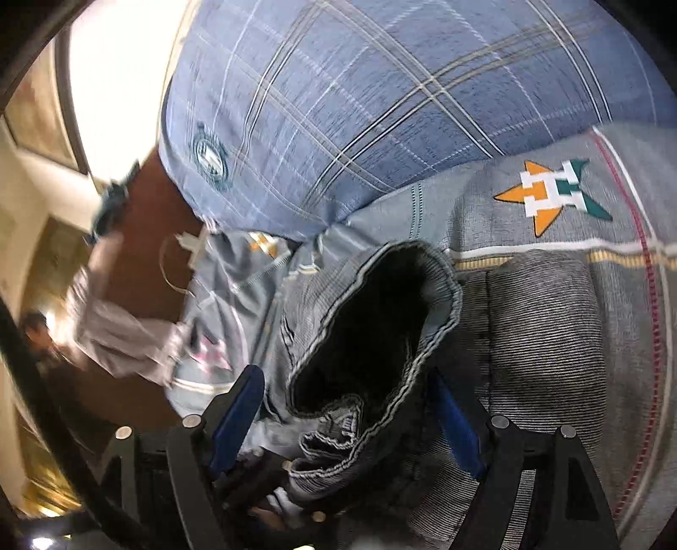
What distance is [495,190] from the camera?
0.20m

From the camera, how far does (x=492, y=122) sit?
0.19 m

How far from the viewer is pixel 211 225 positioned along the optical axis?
65.0 centimetres

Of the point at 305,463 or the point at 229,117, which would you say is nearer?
the point at 305,463

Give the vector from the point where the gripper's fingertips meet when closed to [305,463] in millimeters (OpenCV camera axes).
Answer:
(-24, 68, 9)

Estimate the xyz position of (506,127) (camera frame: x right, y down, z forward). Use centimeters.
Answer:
(17.0, -17.3, 18.7)

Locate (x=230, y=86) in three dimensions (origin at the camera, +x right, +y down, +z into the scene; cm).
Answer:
(-16.6, -31.4, 27.0)

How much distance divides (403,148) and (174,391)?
0.69 meters

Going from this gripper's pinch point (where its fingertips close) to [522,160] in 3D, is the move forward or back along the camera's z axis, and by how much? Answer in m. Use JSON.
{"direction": "forward", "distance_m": 0.061}

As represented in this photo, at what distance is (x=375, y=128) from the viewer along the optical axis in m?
0.26

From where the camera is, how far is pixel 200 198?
1.838 ft

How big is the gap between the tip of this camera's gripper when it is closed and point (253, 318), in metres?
0.42

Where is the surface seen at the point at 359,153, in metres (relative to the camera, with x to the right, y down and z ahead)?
(0.022, -0.181, 0.298)

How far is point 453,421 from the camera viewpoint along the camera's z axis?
3.19 inches

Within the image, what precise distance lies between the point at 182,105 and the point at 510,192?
0.55 metres

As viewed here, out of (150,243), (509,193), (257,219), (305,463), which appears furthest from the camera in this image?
(150,243)

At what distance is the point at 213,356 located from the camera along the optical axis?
48.9 centimetres

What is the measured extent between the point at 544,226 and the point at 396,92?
0.20m

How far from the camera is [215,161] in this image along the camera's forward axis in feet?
1.40

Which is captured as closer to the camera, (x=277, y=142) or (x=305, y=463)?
(x=305, y=463)

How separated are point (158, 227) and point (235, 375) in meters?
0.54

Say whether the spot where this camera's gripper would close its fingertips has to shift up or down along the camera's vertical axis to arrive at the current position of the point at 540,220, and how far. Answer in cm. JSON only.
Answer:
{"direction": "up", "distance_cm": 9.4}

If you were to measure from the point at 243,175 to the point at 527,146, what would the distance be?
0.45 metres

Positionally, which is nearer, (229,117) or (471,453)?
(471,453)

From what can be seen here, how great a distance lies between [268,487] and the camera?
5.34 inches

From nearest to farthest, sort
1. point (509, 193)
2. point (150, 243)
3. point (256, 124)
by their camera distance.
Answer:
point (509, 193) < point (256, 124) < point (150, 243)

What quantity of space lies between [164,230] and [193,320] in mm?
341
